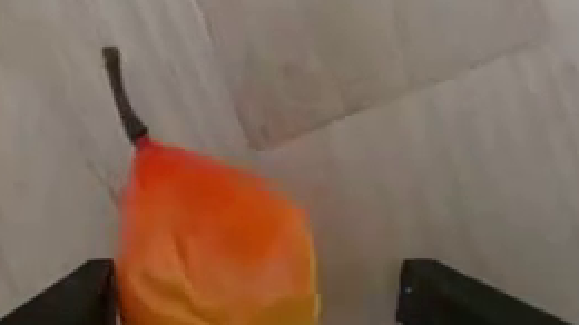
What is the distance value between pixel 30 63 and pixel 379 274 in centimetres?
6.7

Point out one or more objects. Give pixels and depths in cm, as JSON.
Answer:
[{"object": "dark stem", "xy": [121, 101], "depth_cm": 11.6}]

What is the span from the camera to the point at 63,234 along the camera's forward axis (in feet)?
0.383

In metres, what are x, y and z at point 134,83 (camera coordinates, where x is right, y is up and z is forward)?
(-0.026, 0.013, 0.116)

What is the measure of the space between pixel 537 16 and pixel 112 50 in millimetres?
66

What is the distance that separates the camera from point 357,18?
0.376ft

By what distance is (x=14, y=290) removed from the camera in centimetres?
11.7

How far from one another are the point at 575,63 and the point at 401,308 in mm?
44

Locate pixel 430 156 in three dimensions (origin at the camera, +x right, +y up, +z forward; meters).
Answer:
(0.021, 0.001, 0.114)

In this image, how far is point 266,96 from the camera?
11.5 centimetres

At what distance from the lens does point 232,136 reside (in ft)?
0.379

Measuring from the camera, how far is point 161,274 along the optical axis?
0.094 m

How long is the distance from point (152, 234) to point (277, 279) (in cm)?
1.8

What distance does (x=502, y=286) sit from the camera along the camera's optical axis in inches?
4.46

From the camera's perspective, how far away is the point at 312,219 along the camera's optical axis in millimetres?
115
